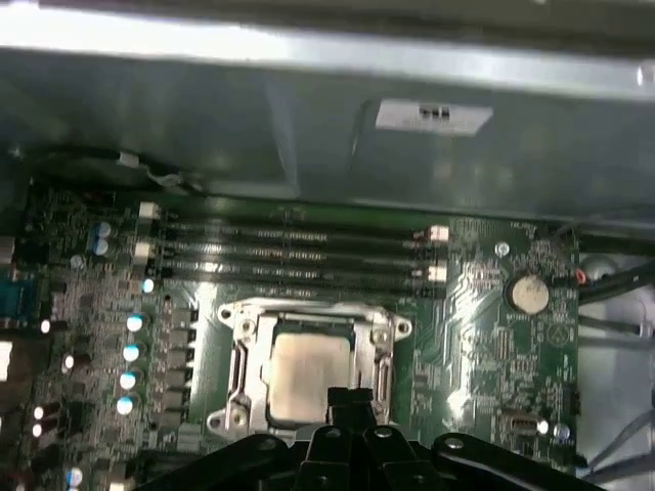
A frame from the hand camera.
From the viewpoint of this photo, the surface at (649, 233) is 22.9 centimetres away.
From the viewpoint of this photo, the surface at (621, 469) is 17.4 centimetres away.
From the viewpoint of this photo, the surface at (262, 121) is 12.8 centimetres away.
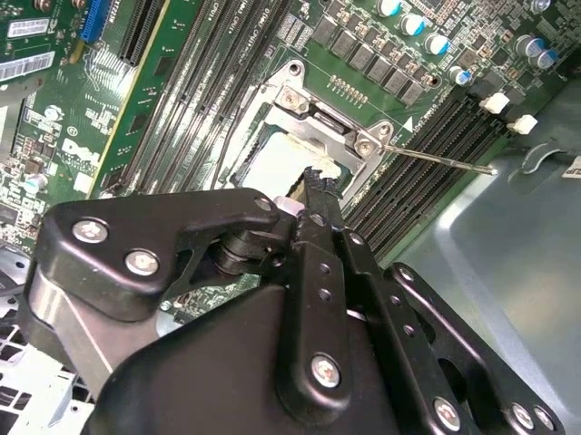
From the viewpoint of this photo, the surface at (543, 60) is 16.4 centimetres away.
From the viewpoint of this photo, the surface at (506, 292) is 16.1 centimetres away.
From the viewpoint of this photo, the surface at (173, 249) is 7.7 centimetres away.
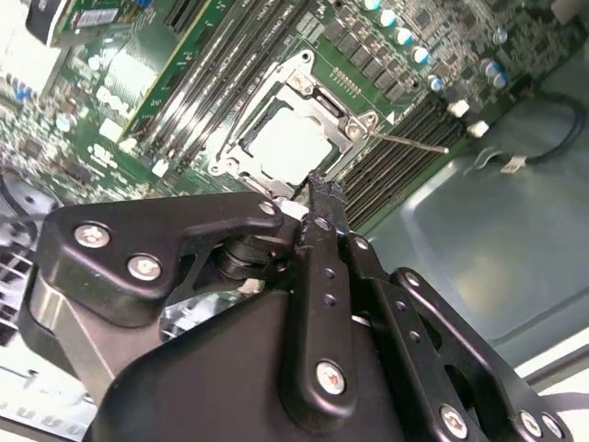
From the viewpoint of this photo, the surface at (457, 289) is 19.0 centimetres away.
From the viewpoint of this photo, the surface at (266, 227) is 11.1 centimetres away.
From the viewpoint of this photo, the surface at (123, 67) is 21.5 centimetres away.
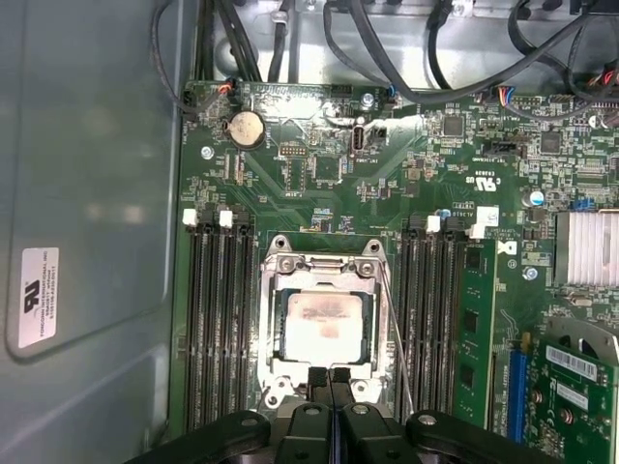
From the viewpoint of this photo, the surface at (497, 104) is 22.7 centimetres away.
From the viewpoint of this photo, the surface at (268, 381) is 22.5 centimetres away.
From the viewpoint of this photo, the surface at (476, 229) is 20.5 centimetres away.
